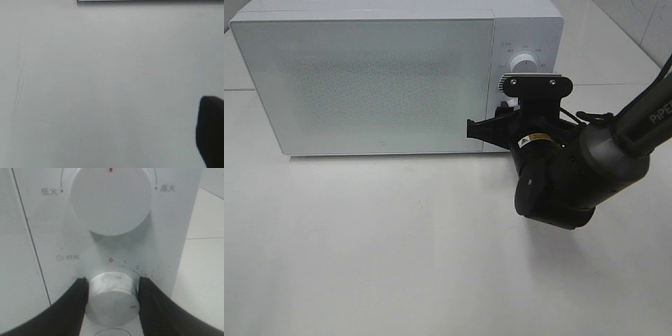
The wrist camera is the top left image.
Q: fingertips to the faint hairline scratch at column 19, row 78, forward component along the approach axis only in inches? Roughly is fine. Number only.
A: 11
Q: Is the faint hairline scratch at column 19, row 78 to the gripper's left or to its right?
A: left
